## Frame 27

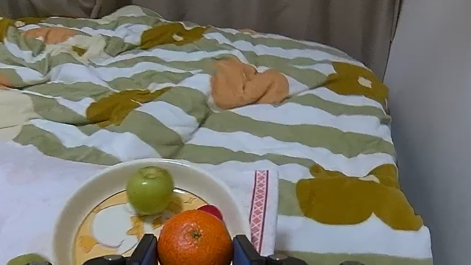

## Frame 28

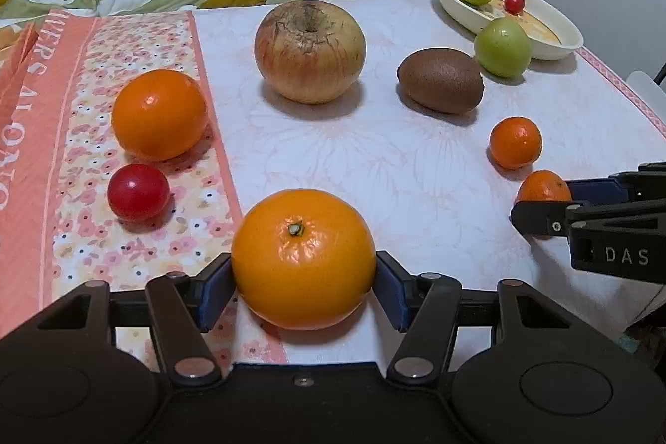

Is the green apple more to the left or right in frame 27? left
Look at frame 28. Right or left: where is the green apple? right
